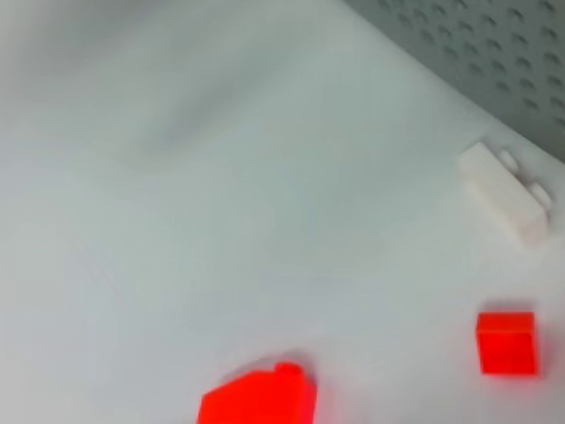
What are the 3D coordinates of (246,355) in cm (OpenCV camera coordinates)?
(-1.2, 4.7, 30.1)

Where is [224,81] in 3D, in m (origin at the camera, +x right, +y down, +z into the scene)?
(-0.022, -0.051, 0.353)

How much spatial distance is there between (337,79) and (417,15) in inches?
2.43

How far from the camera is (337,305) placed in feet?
0.975

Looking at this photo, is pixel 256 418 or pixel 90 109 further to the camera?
pixel 90 109

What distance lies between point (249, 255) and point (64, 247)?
0.251 feet

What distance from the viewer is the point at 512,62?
24.9 cm

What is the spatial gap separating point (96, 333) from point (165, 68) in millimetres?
110

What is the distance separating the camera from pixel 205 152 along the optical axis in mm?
342

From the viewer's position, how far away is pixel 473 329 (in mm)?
279

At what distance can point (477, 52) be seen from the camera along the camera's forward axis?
0.262 m

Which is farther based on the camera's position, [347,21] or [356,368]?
[347,21]

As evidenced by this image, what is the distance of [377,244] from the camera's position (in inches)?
11.86

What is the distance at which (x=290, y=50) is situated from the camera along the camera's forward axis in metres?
0.347

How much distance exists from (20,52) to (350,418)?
0.732ft

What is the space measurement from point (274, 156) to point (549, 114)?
4.17 inches

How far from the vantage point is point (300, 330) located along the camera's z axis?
29.8cm

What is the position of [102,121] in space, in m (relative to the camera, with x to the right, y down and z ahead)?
(-0.072, -0.036, 0.366)

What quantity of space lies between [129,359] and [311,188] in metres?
0.086

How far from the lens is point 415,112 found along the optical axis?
1.040 feet

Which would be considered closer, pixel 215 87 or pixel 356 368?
pixel 356 368
